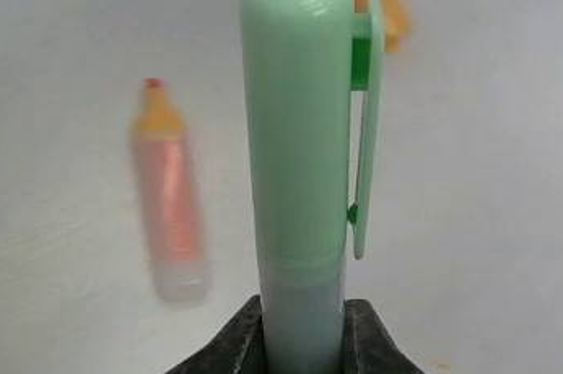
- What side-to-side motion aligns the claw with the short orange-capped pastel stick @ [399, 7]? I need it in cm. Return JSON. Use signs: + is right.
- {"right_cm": 4.0}
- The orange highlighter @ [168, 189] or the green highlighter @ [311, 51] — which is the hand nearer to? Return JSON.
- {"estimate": "green highlighter"}
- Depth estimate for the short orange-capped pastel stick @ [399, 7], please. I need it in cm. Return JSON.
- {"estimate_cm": 35.7}
